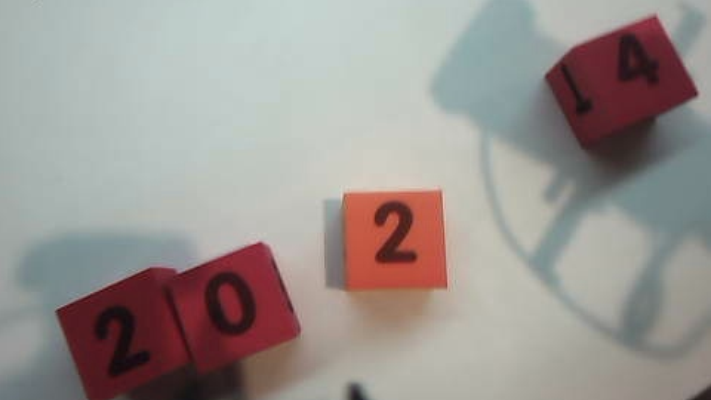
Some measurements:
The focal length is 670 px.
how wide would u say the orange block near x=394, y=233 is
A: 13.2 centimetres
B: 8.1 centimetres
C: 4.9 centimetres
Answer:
C
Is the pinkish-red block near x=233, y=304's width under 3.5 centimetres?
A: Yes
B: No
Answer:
B
